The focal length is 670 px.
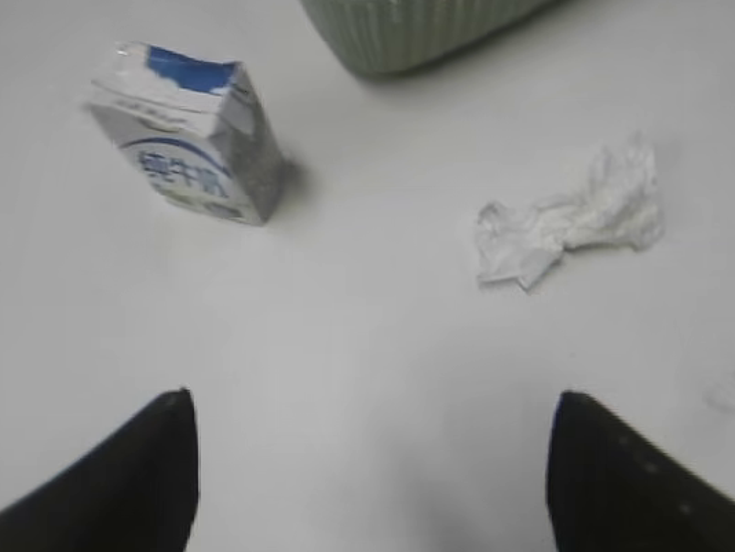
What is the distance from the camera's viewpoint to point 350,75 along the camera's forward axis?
1.210 feet

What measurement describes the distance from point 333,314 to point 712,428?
0.584 feet

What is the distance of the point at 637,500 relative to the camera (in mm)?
87

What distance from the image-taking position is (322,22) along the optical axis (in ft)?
1.074

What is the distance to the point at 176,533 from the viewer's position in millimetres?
108

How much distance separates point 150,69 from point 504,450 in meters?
0.220

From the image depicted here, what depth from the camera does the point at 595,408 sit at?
111mm

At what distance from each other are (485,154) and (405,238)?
0.200 feet

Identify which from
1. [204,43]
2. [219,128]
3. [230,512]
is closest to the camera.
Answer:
[219,128]

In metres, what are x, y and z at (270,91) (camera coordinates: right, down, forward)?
(-0.054, -0.102, 0.371)

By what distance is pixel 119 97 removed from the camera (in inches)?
10.00

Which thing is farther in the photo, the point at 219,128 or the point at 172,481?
the point at 219,128

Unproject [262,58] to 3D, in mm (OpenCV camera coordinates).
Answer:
(-59, -122, 377)

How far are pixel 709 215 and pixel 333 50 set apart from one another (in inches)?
8.12

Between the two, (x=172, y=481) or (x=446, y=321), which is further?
(x=446, y=321)

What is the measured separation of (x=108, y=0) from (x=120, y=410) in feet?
0.783

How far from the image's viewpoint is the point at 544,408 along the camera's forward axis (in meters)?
0.312

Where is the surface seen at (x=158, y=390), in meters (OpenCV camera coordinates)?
(-0.102, 0.056, 0.332)

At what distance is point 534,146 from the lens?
348 millimetres

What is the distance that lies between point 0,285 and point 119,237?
0.214 ft

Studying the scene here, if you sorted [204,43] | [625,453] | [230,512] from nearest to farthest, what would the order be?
[625,453] → [230,512] → [204,43]

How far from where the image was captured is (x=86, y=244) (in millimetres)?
355
